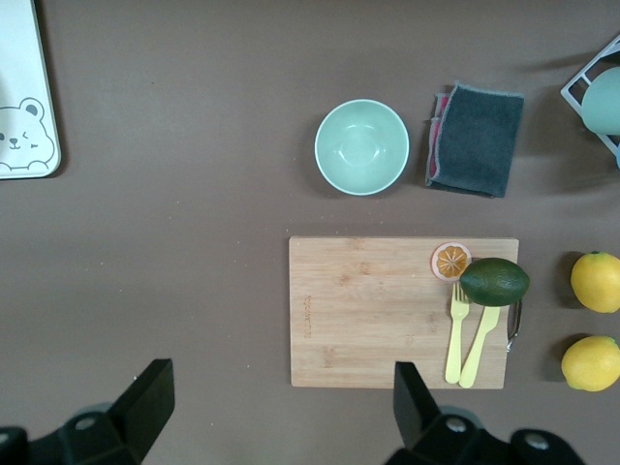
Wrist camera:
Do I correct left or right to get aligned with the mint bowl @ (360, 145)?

right

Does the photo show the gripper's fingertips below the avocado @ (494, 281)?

yes

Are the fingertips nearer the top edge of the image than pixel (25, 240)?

no

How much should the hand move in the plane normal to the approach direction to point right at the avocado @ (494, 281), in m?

0.250 meters right / 0.038 meters down

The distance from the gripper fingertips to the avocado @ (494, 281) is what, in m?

approx. 0.404 meters

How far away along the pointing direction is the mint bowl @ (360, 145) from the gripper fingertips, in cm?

approx. 37.1 centimeters

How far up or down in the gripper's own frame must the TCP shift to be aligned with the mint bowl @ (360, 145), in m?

0.140 meters up

